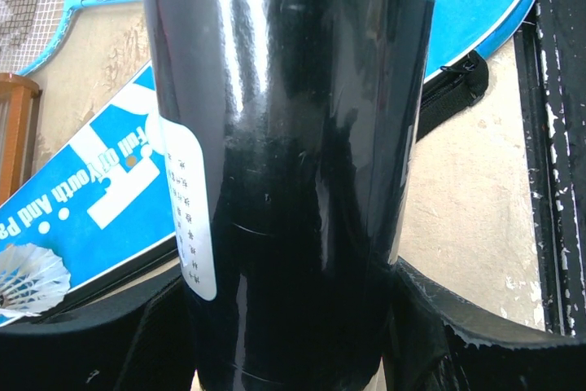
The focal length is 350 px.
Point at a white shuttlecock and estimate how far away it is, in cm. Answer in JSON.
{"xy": [26, 277], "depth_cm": 31.1}
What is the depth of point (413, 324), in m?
0.11
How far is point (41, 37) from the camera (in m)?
0.44
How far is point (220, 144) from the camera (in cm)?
6.9
